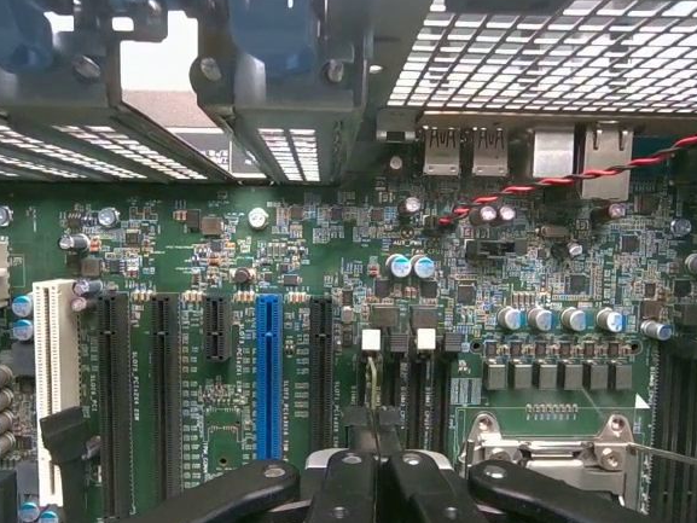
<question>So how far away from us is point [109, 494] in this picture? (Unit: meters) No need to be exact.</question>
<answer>Depth: 0.18 m.</answer>
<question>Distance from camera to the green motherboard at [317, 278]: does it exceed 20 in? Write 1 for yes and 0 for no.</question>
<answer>0</answer>
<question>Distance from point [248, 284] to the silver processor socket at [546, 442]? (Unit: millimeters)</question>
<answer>They're about 137 mm apart.</answer>
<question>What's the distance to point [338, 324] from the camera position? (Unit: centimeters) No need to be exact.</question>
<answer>I'd estimate 19 cm.</answer>
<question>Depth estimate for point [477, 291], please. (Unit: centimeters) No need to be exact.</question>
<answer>It's roughly 19 cm from the lens.</answer>
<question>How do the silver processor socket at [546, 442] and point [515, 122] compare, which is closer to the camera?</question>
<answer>I'd say point [515, 122].</answer>
